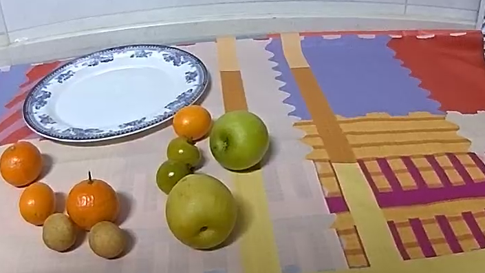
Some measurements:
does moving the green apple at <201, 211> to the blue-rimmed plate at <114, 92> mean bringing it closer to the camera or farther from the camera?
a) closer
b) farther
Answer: b)
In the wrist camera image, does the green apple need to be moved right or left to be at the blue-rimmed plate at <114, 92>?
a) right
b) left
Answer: b)
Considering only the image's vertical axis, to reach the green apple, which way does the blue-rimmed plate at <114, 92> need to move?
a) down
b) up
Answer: a)
